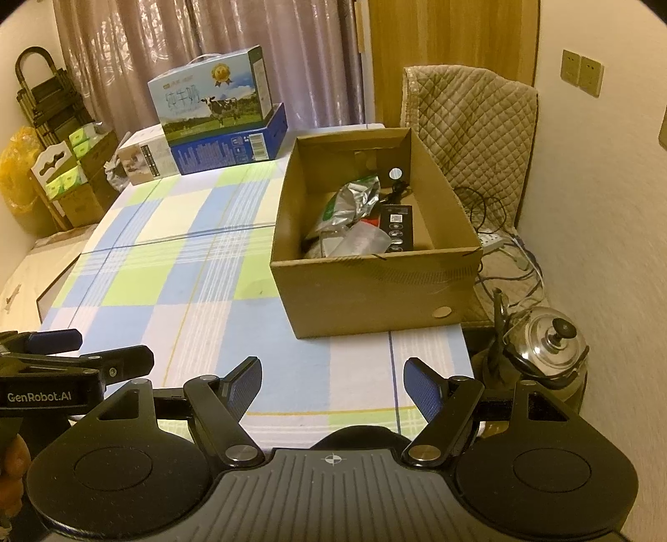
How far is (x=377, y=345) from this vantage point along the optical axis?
1.210 ft

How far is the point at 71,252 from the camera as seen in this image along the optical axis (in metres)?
1.073

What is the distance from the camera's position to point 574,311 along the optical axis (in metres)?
0.640

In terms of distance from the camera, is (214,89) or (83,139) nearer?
(214,89)

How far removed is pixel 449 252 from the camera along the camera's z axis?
0.922 ft

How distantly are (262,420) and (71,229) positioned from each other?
1.645 metres

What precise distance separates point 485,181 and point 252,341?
0.837 metres

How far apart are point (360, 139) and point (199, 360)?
44.3 centimetres

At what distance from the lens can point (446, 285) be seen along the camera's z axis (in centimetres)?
31.6

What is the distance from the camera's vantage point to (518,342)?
52.5 centimetres

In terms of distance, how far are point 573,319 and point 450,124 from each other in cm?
62.5

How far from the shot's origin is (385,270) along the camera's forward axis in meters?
0.297

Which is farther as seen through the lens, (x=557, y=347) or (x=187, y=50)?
(x=187, y=50)

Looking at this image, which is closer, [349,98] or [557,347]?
[557,347]

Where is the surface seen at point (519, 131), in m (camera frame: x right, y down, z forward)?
(0.552, -0.468, 0.716)

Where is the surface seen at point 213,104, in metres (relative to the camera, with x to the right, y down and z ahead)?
(-0.281, -0.434, 0.602)

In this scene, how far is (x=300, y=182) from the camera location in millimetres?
518

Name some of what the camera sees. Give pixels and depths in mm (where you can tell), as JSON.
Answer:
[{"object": "open cardboard box", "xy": [375, 288], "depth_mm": 316}, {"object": "flat black carton", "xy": [398, 227], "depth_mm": 384}, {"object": "black cable", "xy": [398, 188]}, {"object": "crinkled foil pouch", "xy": [354, 198], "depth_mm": 504}]
